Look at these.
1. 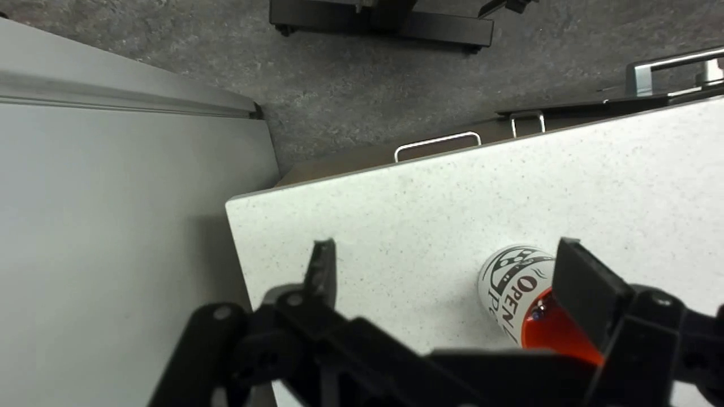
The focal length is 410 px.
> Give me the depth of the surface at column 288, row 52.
about 47.7 in
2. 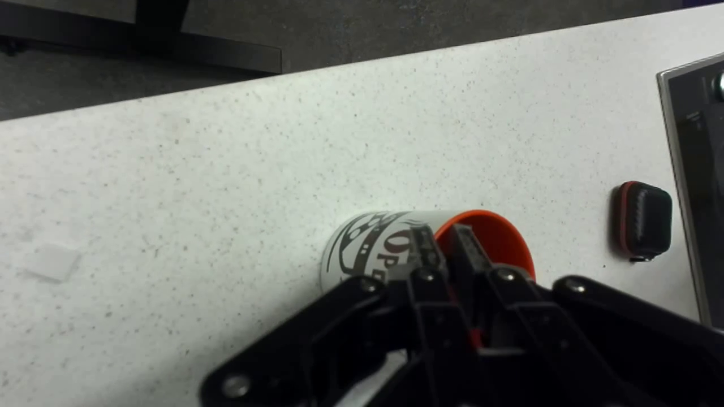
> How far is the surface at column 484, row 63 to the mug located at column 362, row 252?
about 8.3 in
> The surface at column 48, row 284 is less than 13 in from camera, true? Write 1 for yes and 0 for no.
1
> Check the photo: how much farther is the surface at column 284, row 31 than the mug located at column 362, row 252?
about 37.6 in
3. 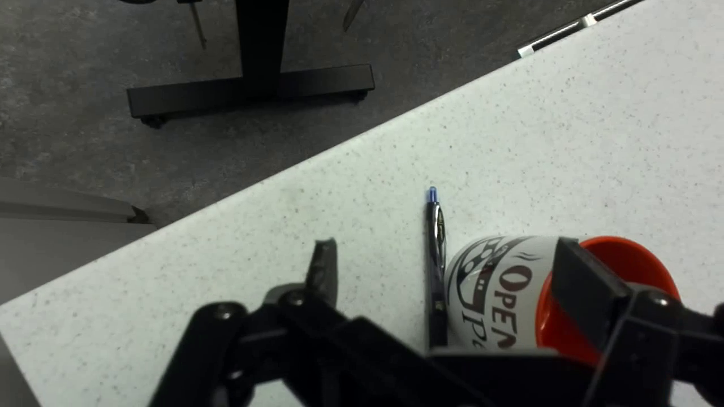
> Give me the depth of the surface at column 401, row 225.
about 10.4 in
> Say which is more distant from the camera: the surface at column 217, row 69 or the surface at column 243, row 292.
the surface at column 217, row 69
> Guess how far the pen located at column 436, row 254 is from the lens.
about 10.5 in
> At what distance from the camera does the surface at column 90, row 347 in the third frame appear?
about 8.7 in
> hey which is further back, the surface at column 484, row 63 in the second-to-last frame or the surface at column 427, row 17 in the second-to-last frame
the surface at column 427, row 17 in the second-to-last frame
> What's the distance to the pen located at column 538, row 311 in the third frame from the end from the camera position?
about 12.0 in
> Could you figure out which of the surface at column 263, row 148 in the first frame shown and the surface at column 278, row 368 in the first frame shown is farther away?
the surface at column 263, row 148 in the first frame shown
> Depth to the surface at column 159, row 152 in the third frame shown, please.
about 42.5 in
